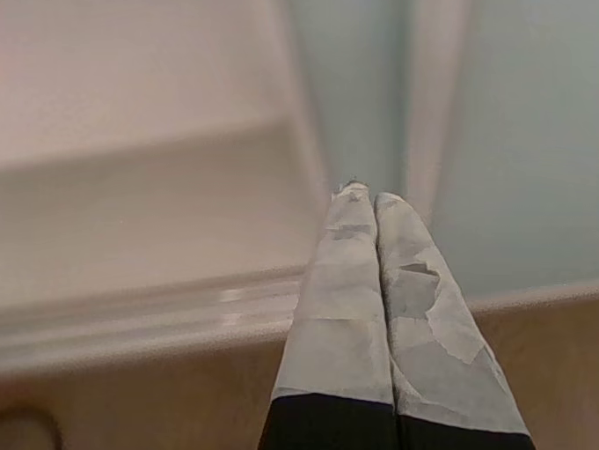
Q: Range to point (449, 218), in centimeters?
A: 59.2 cm
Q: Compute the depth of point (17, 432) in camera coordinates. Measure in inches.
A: 39.6 in
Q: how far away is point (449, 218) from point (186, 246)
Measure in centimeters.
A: 55.6 cm
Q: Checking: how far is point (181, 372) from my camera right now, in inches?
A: 39.8 in
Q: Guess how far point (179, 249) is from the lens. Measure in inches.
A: 39.8 in
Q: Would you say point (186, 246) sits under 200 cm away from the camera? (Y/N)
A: Y
